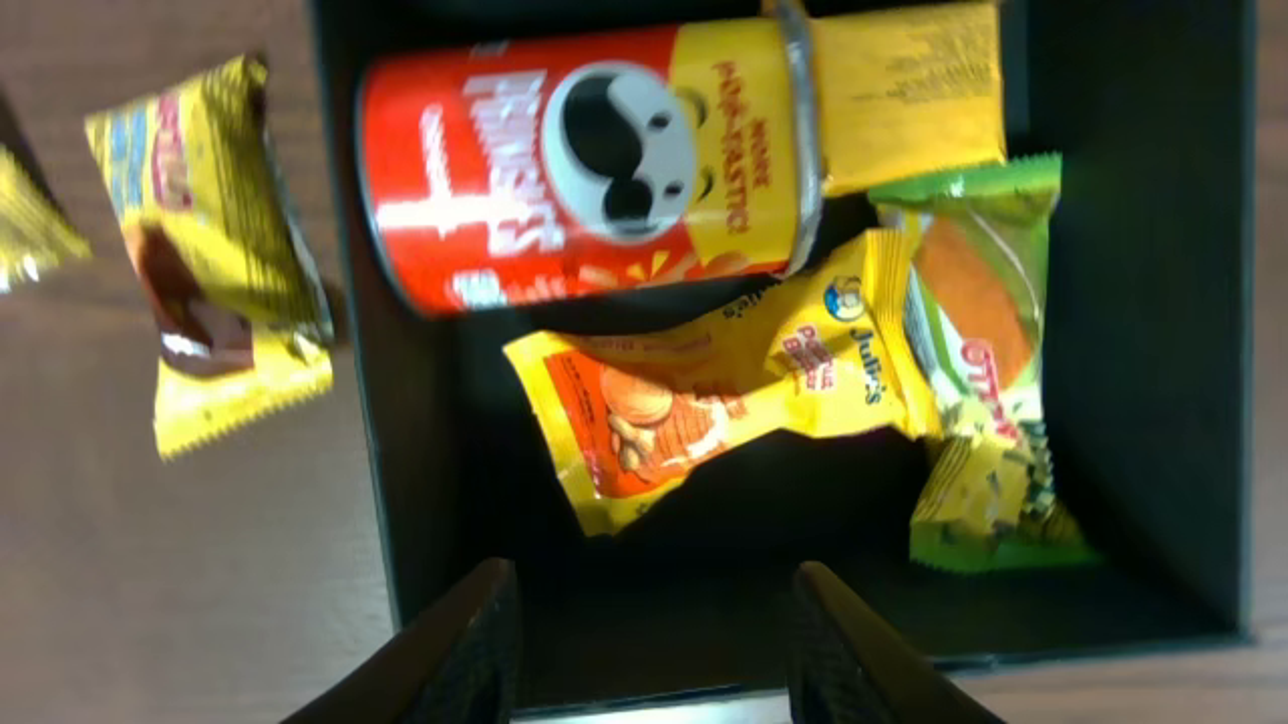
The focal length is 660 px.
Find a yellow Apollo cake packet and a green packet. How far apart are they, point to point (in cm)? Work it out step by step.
Yellow Apollo cake packet: at (222, 260), depth: about 19.0 cm
Green packet: at (995, 523), depth: about 18.6 cm
Gap in the image plane: about 23.7 cm
Depth gap = 19.0 - 18.6 = 0.4 cm
Total distance = sqrt(gap in the image plane^2 + depth gap^2) = sqrt(23.7^2 + 0.4^2) = 23.7 cm
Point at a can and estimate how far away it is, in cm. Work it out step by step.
Position in the image: (578, 169)
Opposite edges: (365, 189), (797, 143)
Apparent span = sqrt((797 - 365)^2 + (189 - 143)^2) = 434 px
Real span: about 9.4 cm
Depth = focal length * real span / apparent span = 660 * 9.4 / 434 = 14.3 cm
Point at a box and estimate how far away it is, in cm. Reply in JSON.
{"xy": [655, 604], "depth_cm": 18.9}
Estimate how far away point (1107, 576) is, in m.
0.177
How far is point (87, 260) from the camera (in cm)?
21.2
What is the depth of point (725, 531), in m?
0.222
